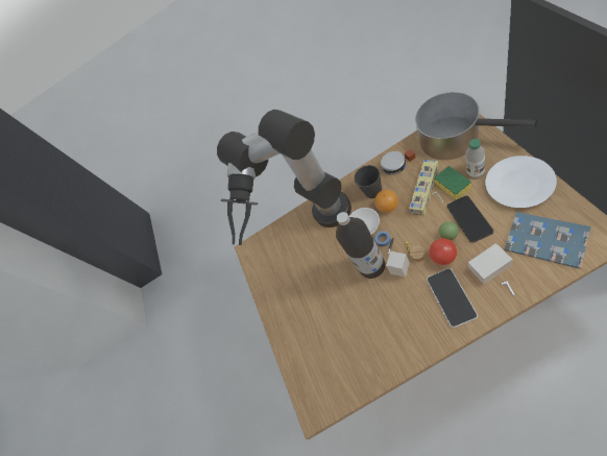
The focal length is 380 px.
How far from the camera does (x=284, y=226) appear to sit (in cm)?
140.4

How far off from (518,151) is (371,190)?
0.478m

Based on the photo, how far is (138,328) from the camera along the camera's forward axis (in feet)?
7.333

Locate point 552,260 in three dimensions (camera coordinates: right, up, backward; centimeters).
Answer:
(66.3, -8.6, -98.5)

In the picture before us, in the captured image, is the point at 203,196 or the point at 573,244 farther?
the point at 203,196

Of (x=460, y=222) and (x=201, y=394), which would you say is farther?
(x=201, y=394)

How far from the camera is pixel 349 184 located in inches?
54.33

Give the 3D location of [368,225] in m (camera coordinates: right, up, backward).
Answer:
(0.220, 0.007, -1.261)

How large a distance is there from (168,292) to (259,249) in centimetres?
115.1

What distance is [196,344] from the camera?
204.3 centimetres

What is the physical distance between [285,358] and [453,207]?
0.701 meters

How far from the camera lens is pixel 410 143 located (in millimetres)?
1361

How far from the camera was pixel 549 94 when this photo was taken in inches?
48.09

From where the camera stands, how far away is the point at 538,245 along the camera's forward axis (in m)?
1.016

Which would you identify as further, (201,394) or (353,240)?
(201,394)

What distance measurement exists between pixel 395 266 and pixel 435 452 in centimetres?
82.6

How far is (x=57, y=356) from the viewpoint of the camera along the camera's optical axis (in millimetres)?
2132

